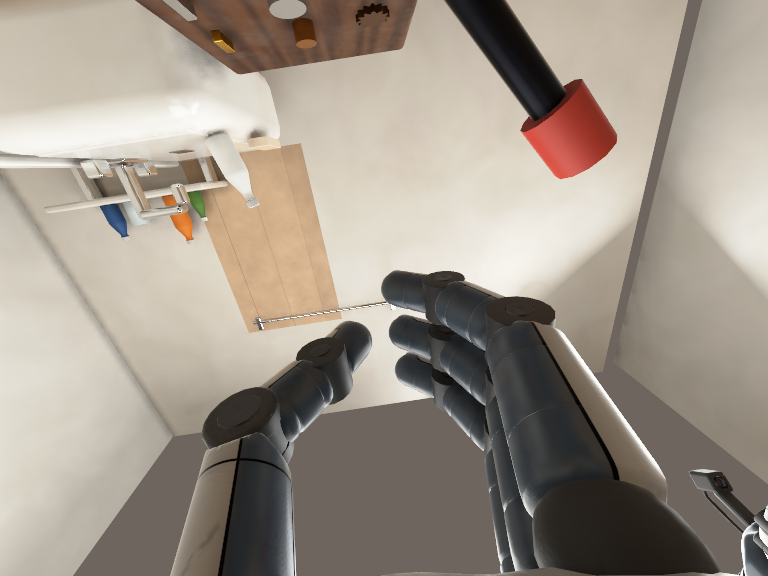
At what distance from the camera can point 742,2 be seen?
3.401 feet

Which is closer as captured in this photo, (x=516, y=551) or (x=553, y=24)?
(x=516, y=551)

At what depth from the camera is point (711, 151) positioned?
119.7 cm

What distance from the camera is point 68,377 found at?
4.355 ft

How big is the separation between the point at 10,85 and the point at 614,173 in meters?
1.993

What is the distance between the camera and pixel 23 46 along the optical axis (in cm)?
47.6

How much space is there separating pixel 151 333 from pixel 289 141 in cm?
130.7

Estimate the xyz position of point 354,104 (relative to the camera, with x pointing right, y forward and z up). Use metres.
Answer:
(-0.125, 1.169, 0.777)

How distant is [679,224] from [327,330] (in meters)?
1.894

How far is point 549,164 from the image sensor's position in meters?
0.177

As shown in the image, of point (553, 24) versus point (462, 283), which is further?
point (553, 24)

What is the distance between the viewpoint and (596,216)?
1.424 metres

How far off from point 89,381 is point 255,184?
4.373ft

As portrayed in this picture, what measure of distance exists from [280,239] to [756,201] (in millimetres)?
2001

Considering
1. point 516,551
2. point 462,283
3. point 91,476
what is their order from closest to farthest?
point 516,551
point 462,283
point 91,476

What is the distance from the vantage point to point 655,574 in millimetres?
28

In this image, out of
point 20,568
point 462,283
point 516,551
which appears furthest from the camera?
point 20,568

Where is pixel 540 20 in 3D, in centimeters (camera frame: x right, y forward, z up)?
(62.0, 109.3, 105.9)

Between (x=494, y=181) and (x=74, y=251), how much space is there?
206.7 cm

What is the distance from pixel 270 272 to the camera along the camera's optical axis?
144.4cm

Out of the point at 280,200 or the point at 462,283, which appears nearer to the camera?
the point at 462,283

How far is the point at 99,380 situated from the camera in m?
1.463

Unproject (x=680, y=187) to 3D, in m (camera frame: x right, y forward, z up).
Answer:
(1.438, 1.338, 0.487)
